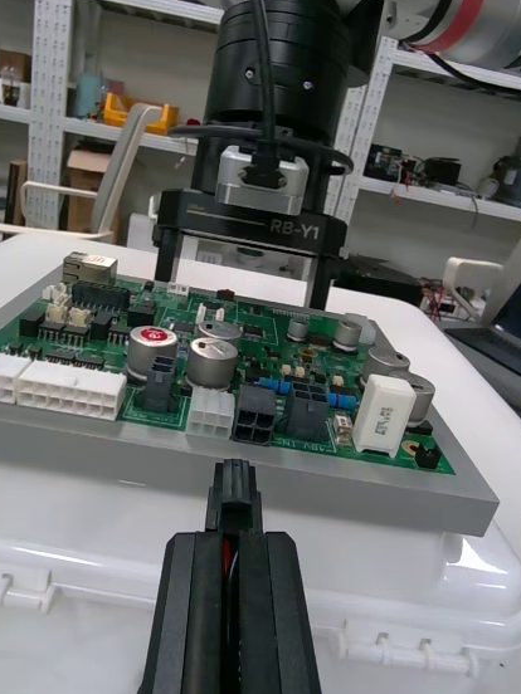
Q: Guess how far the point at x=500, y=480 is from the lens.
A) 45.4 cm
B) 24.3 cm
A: A
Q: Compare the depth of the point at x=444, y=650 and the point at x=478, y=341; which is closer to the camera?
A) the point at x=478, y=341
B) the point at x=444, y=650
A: B
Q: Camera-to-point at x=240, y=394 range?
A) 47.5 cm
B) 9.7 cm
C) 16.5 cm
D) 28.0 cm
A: C
